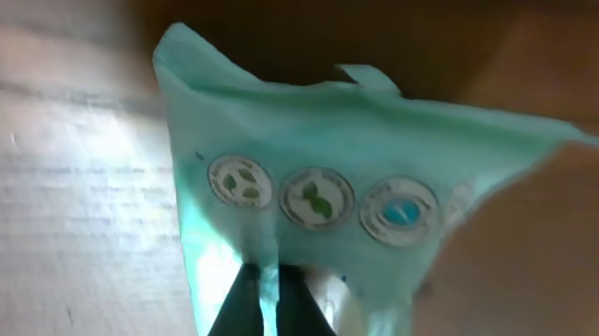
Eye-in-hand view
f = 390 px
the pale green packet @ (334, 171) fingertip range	3.6 cm.
